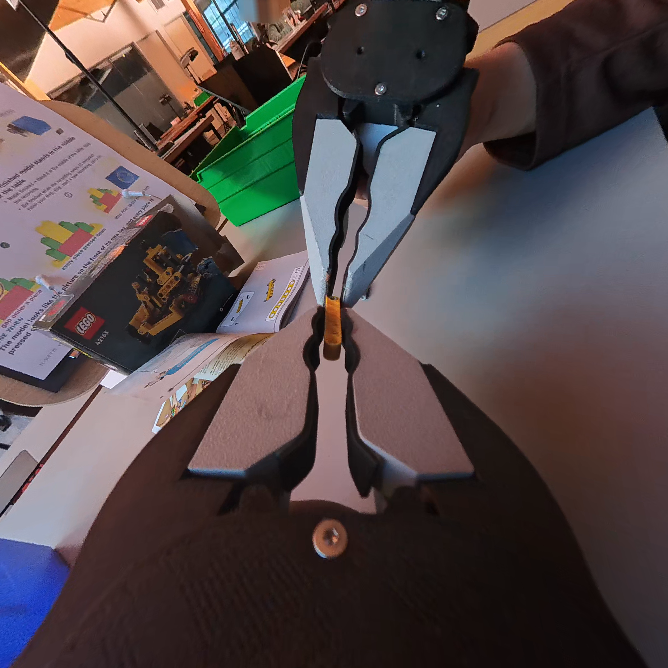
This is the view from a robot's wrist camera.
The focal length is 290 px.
Can you tell me whether pixel x=497, y=59 or pixel x=414, y=451 is closer to the camera?
pixel x=414, y=451

Can you tell me whether pixel x=430, y=439 or pixel x=456, y=84 is closer to the camera?
pixel x=430, y=439

Can you tell me whether pixel x=62, y=391 or pixel x=448, y=492 is closer to the camera?
pixel x=448, y=492

